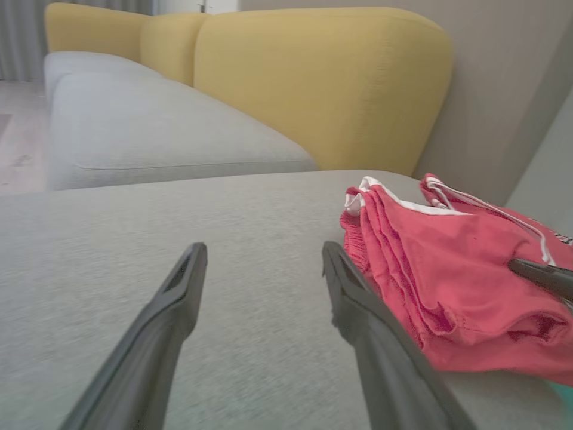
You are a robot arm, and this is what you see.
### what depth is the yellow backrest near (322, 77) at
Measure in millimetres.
761

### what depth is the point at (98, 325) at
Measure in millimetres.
153

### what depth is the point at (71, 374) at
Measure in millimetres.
128

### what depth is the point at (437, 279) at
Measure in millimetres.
208

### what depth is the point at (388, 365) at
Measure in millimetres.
67

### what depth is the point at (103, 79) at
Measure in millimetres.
1018

